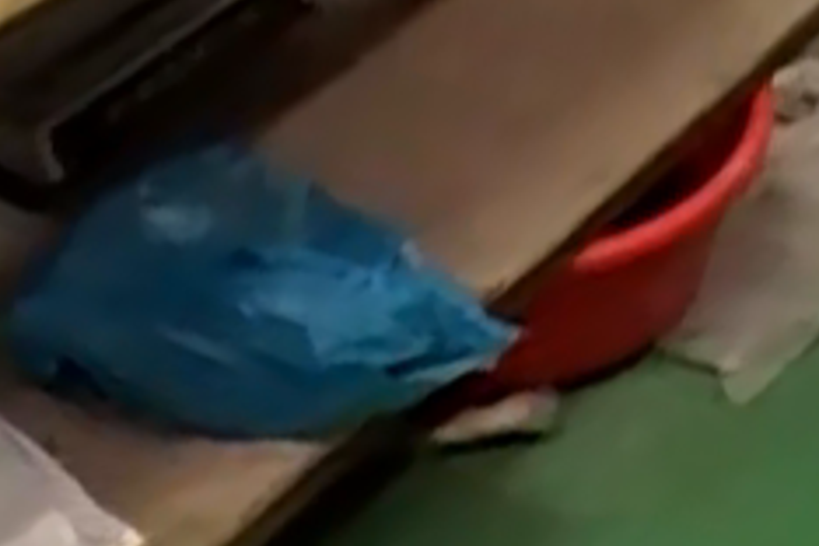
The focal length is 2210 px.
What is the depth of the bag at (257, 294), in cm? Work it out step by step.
Endpoints: (69, 226), (478, 375)
Actual size ~ 25.7 cm
Apparent size = sqrt((478 - 69)**2 + (375 - 226)**2) = 435 px
Distance = focal length * actual size / apparent size = 2210 * 25.7 / 435 = 130.6 cm
